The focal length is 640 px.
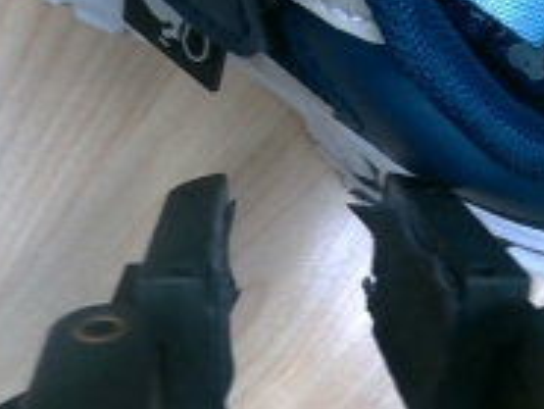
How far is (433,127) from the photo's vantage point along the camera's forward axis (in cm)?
9.9

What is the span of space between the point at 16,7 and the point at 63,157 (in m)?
0.04

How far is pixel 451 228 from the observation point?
0.291 feet

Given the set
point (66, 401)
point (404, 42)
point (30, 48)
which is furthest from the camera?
point (30, 48)

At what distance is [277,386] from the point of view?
0.16 m

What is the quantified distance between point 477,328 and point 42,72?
0.12m

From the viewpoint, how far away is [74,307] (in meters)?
0.16

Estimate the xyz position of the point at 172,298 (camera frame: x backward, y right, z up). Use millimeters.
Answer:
(-80, -13, -12)

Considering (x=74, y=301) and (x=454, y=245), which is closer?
(x=454, y=245)

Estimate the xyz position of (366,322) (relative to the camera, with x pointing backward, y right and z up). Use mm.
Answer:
(-160, 24, -30)

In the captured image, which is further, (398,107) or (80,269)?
(80,269)

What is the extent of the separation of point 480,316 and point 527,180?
0.090 feet

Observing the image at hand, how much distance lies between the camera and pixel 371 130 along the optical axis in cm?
9.9

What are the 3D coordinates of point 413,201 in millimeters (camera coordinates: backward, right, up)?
(-96, 21, 0)

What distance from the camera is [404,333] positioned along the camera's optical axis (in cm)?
9.6

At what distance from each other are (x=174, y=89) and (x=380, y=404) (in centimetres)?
9.4

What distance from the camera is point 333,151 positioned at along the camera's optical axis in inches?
5.77

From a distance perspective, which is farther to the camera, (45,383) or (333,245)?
(333,245)

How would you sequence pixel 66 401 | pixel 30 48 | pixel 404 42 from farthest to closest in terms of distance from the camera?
pixel 30 48
pixel 404 42
pixel 66 401

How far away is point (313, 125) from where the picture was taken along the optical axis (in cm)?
14.5

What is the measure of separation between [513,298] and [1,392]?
130 mm

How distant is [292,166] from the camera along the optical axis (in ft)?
0.51

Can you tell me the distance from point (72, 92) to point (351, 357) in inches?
3.71
